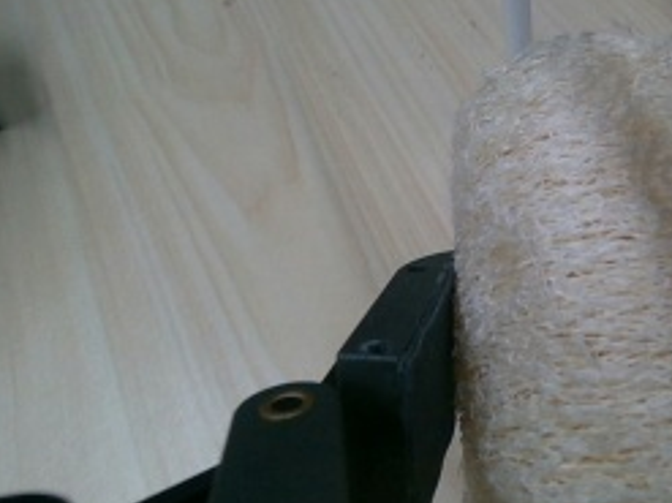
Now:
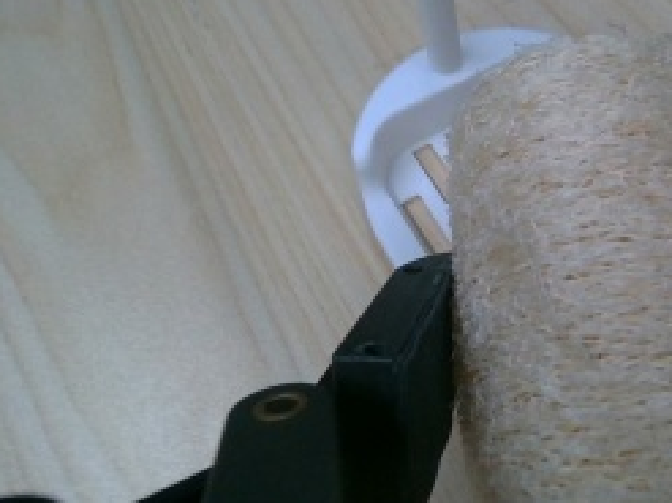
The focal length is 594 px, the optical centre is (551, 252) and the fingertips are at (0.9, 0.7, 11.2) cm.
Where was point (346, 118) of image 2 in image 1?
[447, 159]
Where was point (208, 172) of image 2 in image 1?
[352, 195]
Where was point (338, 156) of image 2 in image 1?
[442, 185]
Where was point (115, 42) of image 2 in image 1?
[288, 106]
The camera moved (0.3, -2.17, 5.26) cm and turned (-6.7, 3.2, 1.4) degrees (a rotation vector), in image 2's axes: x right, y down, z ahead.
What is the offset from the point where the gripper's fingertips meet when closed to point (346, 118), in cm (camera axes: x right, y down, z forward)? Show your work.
Same point in image 1: (447, 159)
Lens distortion: small
Without the rotation = (447, 159) rotated by (6.7, -3.2, -1.4) degrees = (406, 88)
Shift in x = 406 - 346 = 60 px
Pixels from centre = 406 - 551 = -145 px
Depth = (focal length · move right - pixels from centre · move ahead) / shift = (594 · 0.3 - (-145) · 5.26) / 60 = (178.2 - (-762.7)) / 60 = 940.9 / 60 = 15.7 cm
Right of the camera = (x - centre x) · depth / focal length = (346 - 551) · 15.7 / 594 = -5.4 cm
Down from the camera = (y - centre y) · depth / focal length = (118 - 252) · 15.7 / 594 = -3.5 cm
Offset = (right, down, depth) - fingertips = (-5.4, -3.5, 15.7) - (0.9, 0.7, 11.2) = (-6.3, -4.2, 4.5) cm
Between the fingers? no
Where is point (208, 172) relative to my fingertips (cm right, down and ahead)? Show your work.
Same point in image 1: (352, 195)
Lens distortion: small
Without the rotation = (352, 195) rotated by (6.7, -3.2, -1.4) degrees = (308, 127)
Shift in x = 308 - 208 = 100 px
Pixels from centre = 308 - 551 = -243 px
Depth = (focal length · move right - pixels from centre · move ahead) / shift = (594 · 0.3 - (-243) · 5.26) / 100 = (178.2 - (-1278.18)) / 100 = 1456.38 / 100 = 14.6 cm
Right of the camera = (x - centre x) · depth / focal length = (208 - 551) · 14.6 / 594 = -8.4 cm
Down from the camera = (y - centre y) · depth / focal length = (172 - 252) · 14.6 / 594 = -2.0 cm
Offset = (right, down, depth) - fingertips = (-8.4, -2.0, 14.6) - (0.9, 0.7, 11.2) = (-9.3, -2.7, 3.4) cm
Between the fingers? no
